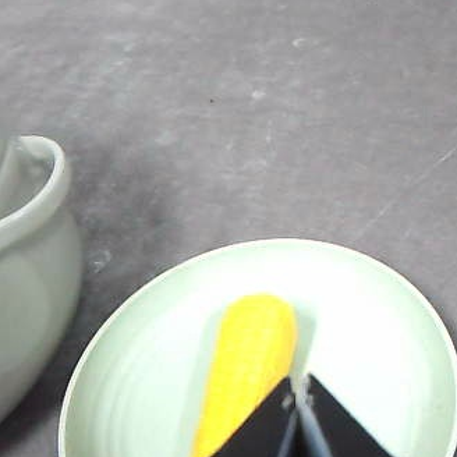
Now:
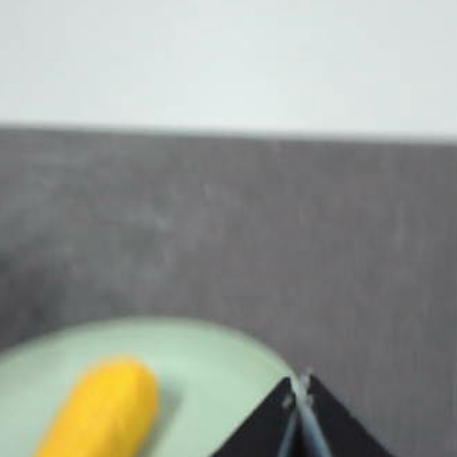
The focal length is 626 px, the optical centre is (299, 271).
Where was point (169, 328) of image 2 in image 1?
[292, 244]
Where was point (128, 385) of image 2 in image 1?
[270, 324]
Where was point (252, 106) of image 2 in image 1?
out of view
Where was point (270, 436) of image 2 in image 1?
on the gripper
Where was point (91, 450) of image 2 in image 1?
[250, 401]
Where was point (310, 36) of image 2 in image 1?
out of view
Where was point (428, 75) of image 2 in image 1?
out of view
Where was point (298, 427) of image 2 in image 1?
on the gripper
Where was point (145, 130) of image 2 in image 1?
out of view
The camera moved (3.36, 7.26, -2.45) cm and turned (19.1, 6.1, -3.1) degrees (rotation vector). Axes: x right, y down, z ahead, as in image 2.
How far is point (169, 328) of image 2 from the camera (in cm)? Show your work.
Match in image 1: (292, 244)
Lens distortion: small
Corrected for the turn = (292, 244) rotated by (-19.1, -6.1, 3.1) degrees = (218, 456)
Disparity in y = 456 - 328 = 128 px
Pixels from centre = 456 - 271 = 185 px
Depth = (focal length * move down - pixels from centre * move ahead) / disparity = (626 * 7.26 - 185 * (-2.45)) / 128 = (4544.76 - (-453.25)) / 128 = 4998.01 / 128 = 39.0 cm
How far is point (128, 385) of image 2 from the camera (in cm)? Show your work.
Match in image 1: (270, 324)
Lens distortion: small
Corrected for the turn = (270, 324) rotated by (-19.1, -6.1, 3.1) degrees = (187, 547)
Disparity in y = 547 - 385 = 162 px
Pixels from centre = 547 - 271 = 276 px
Depth = (focal length * move down - pixels from centre * move ahead) / disparity = (626 * 7.26 - 276 * (-2.45)) / 162 = (4544.76 - (-676.2)) / 162 = 5220.96 / 162 = 32.2 cm
